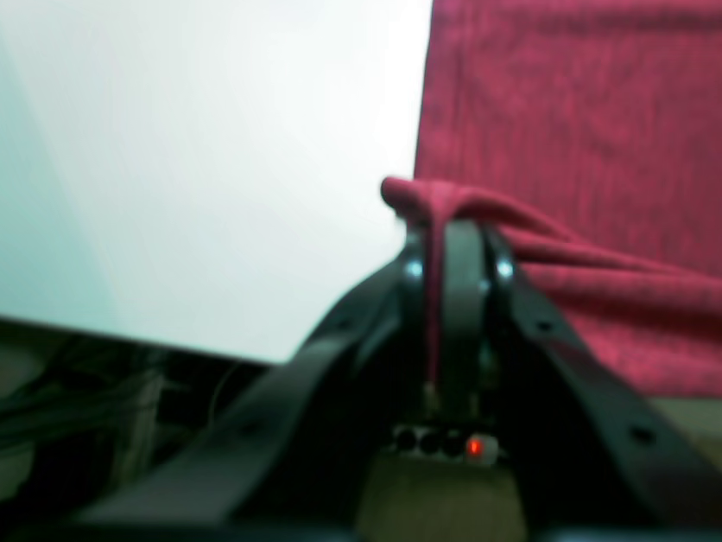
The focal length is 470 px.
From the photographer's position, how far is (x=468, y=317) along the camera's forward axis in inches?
3.73

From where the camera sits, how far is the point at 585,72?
0.181m

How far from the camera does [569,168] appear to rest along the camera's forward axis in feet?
0.567

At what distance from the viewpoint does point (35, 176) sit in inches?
9.85

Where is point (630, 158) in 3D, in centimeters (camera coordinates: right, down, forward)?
(10.6, -4.5, 17.1)

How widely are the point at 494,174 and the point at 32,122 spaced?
0.734 ft

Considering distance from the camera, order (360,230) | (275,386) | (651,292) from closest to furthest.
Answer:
(275,386)
(651,292)
(360,230)

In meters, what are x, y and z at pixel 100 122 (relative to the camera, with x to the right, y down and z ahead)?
(-0.120, -0.070, 0.248)

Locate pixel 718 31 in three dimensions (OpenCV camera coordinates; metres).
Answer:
(0.149, -0.101, 0.174)

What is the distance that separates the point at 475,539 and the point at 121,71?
2.978ft

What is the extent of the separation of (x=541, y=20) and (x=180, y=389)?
899 millimetres

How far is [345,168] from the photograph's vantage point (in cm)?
21.7

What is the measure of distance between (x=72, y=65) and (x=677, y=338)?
298mm

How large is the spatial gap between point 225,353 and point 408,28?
0.555 feet

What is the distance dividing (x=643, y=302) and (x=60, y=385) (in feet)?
3.529

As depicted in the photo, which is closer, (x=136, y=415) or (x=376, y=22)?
(x=376, y=22)

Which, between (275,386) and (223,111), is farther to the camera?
(223,111)

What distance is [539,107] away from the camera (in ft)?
0.592

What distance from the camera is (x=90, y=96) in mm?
252

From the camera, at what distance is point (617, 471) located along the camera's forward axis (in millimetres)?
51

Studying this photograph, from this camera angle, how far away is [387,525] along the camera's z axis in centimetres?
88.6

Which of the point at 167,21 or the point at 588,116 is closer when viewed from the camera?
the point at 588,116

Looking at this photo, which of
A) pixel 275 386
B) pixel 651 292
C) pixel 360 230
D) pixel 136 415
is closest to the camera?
pixel 275 386
